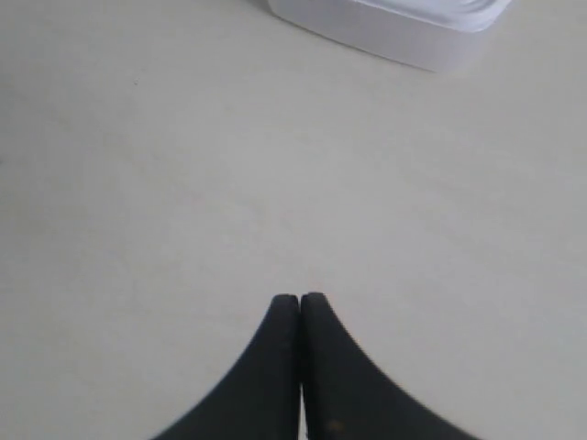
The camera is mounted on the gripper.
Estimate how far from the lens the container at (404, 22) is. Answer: ~11.4 inches
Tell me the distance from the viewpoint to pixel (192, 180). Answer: ~13.5 inches
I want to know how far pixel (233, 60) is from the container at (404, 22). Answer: ~5.8 inches
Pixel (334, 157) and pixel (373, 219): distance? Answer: ~2.2 inches
